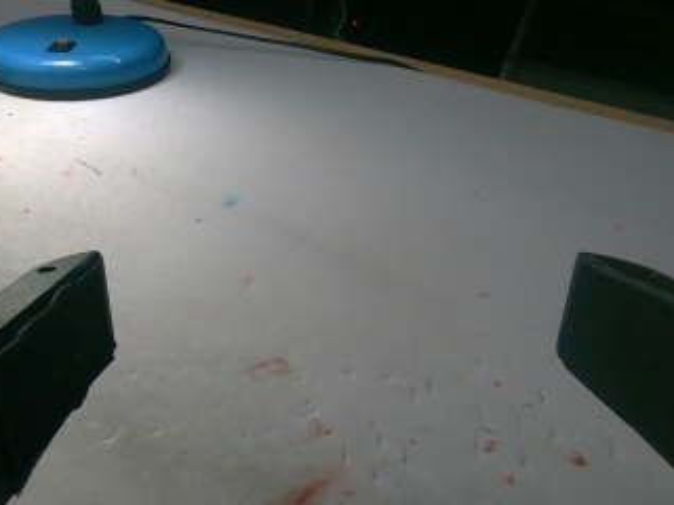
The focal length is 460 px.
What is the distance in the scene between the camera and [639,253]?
0.24 m

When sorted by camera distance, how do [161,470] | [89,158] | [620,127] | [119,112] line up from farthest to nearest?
[620,127]
[119,112]
[89,158]
[161,470]

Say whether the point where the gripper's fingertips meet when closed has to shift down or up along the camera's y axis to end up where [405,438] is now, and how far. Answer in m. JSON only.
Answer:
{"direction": "down", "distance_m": 0.053}

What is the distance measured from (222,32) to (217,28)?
0.064 feet

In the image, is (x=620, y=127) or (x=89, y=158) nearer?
(x=89, y=158)

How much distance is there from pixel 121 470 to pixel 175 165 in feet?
0.58

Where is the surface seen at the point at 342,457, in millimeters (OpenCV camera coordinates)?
(1, 62, 139)

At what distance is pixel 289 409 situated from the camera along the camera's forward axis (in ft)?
0.49

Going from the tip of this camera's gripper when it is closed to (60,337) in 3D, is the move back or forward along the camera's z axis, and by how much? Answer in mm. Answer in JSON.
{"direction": "back", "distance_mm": 43}

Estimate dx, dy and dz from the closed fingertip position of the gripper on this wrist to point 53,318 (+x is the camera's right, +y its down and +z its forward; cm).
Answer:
(-4.3, 0.4, -4.5)

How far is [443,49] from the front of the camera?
1478 mm

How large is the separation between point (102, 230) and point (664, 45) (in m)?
1.49

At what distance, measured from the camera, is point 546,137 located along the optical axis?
0.34 meters

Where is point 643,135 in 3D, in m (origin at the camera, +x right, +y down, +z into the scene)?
(0.233, -0.090, 0.370)

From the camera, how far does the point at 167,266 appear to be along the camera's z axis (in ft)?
0.63

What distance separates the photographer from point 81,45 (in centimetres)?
32.6

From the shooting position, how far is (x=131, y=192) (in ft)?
0.76

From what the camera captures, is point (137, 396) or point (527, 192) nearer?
point (137, 396)

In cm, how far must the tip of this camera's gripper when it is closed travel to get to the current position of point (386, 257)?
10.6

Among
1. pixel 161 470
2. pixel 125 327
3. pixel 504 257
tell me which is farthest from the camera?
pixel 504 257

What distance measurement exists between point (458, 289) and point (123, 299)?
14.1cm

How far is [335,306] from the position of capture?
188 millimetres

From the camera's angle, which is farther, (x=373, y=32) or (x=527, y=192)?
(x=373, y=32)

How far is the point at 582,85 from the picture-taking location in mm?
1360

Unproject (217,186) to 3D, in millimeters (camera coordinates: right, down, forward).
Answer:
(-65, -36, 246)

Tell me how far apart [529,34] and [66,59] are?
138.2 centimetres

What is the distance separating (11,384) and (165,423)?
0.290 ft
